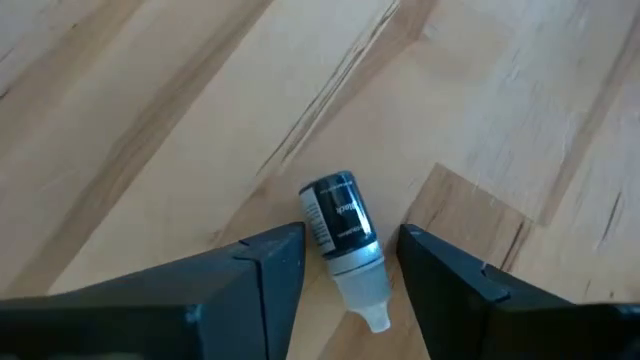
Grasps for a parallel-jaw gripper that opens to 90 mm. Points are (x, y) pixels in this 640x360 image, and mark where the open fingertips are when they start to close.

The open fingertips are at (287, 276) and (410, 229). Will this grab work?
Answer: Yes

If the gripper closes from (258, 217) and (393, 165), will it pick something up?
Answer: Yes

